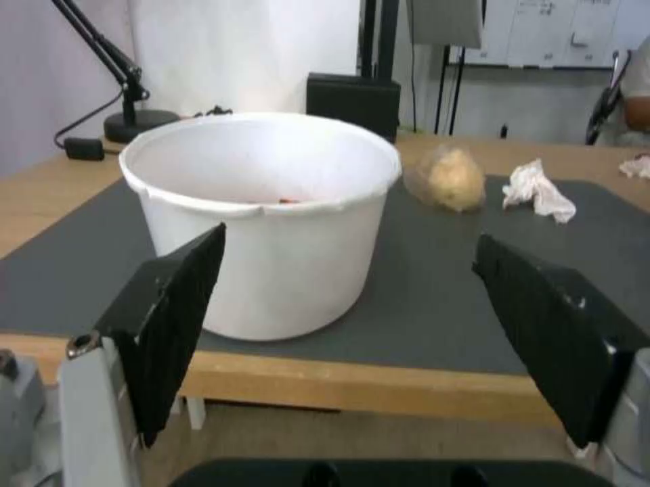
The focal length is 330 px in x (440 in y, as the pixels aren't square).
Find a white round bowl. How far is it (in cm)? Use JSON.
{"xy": [267, 216], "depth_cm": 19.6}
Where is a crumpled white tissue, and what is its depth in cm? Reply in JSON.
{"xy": [536, 190], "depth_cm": 46.2}
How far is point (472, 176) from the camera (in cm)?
44.1
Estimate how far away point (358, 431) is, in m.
1.128
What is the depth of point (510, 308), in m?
0.105
